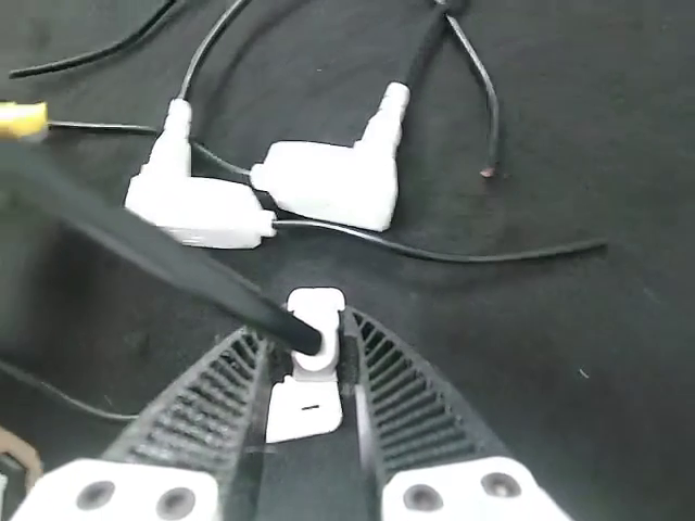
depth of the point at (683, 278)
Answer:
175 mm.
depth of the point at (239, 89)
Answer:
228 mm.
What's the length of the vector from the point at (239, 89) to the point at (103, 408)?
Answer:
148 mm.
